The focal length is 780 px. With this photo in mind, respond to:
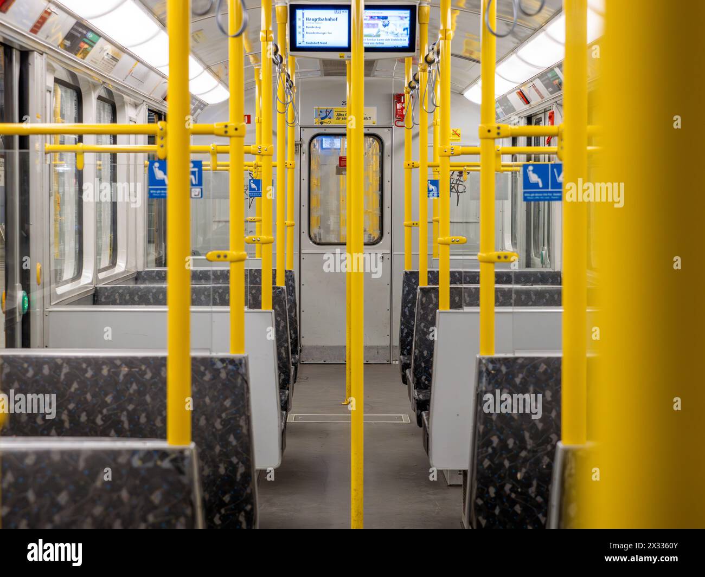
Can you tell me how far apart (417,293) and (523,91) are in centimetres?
266

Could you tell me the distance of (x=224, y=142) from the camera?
26.7 feet

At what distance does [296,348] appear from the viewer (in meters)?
6.80

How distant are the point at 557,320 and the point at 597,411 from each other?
7.92 ft

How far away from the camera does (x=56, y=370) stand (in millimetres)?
2914

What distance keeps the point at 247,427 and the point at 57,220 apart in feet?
7.25

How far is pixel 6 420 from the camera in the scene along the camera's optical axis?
9.62 feet

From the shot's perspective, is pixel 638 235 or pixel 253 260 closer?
pixel 638 235

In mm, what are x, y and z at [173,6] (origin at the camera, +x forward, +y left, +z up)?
(1723, 397, 628)

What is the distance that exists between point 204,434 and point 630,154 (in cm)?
245

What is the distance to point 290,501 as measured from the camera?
420 centimetres

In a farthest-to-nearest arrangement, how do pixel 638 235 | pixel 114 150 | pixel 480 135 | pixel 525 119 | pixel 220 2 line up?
pixel 525 119 > pixel 114 150 > pixel 480 135 > pixel 220 2 > pixel 638 235

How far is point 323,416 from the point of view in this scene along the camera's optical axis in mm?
6098

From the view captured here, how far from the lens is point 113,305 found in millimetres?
4387

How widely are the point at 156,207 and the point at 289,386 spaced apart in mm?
1800

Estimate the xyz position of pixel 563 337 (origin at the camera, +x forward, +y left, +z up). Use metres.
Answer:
(1.77, -0.48, -0.11)

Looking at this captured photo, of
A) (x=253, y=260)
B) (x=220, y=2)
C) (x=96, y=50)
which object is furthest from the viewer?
(x=253, y=260)

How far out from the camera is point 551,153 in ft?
11.0

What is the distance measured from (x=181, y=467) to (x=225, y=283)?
368cm

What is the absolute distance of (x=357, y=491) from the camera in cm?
291

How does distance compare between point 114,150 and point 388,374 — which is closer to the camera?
point 114,150

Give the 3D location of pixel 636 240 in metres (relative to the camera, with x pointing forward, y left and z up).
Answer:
(0.70, -0.26, 0.04)

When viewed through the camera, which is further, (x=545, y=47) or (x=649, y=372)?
(x=545, y=47)
